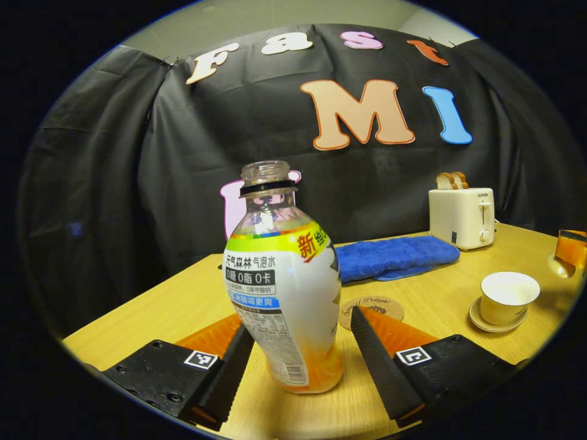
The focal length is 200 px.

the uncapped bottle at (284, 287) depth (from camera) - 7.5 cm.
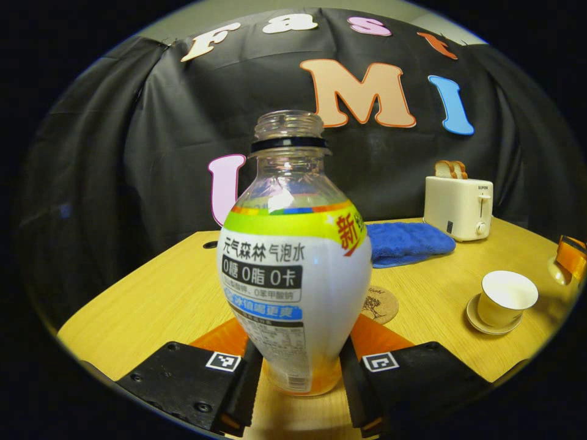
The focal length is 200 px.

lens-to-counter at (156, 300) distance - 23.9 cm.
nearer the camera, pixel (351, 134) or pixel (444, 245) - Pixel (444, 245).
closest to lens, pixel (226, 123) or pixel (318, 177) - Pixel (318, 177).
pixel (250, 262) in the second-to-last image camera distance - 7.9 cm.
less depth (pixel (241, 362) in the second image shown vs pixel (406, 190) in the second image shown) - Pixel (241, 362) in the second image shown.
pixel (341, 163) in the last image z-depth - 53.6 cm.
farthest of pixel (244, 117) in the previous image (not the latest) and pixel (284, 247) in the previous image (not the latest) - Pixel (244, 117) in the previous image (not the latest).
